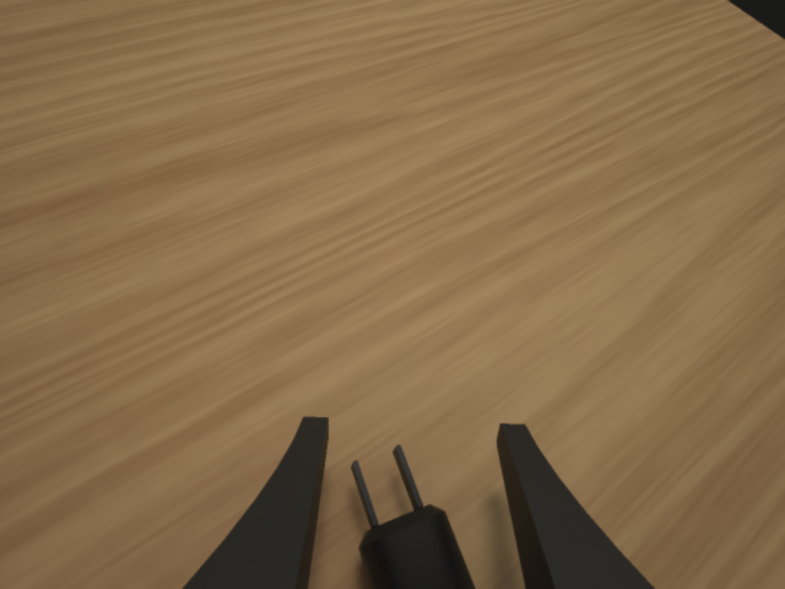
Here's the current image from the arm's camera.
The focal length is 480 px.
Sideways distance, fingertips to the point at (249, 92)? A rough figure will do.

70 millimetres left

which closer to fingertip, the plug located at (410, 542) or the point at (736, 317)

The plug located at (410, 542)

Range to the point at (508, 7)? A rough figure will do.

286 millimetres

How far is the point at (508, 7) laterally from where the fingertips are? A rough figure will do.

63 millimetres right

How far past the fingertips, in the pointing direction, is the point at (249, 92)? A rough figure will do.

134 millimetres

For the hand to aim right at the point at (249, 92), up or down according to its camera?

Up

